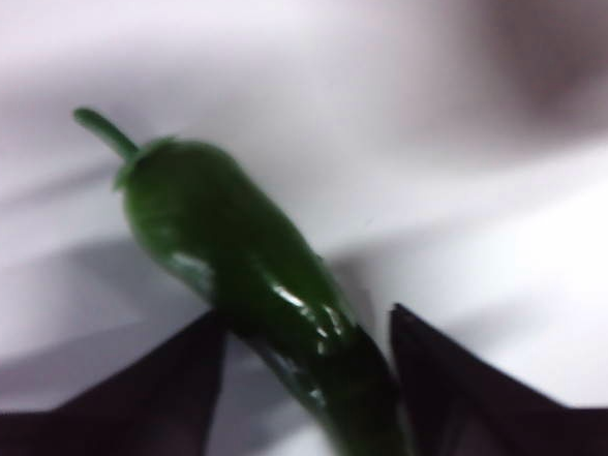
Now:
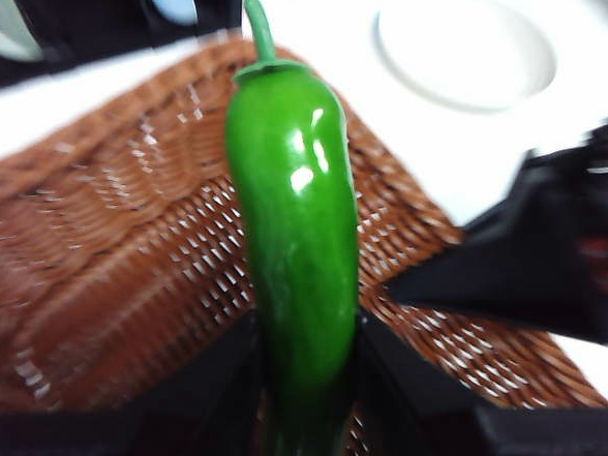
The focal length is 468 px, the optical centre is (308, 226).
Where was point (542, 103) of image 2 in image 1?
out of view
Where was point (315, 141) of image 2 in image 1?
moved
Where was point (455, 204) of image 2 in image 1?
out of view
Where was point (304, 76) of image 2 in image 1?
moved
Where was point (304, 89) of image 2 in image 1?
moved
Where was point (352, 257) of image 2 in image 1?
moved
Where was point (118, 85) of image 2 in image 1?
out of view
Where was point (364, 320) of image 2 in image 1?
on the gripper
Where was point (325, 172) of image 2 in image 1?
moved
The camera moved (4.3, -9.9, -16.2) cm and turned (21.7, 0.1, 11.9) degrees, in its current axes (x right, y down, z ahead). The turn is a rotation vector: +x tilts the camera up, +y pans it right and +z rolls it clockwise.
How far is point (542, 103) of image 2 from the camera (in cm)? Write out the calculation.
Match in image 1: out of view, so can't triangulate
Estimated depth ≈ 50.0 cm
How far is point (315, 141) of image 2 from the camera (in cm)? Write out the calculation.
Match in image 1: it moved, so can't triangulate
Estimated depth ≈ 9.7 cm
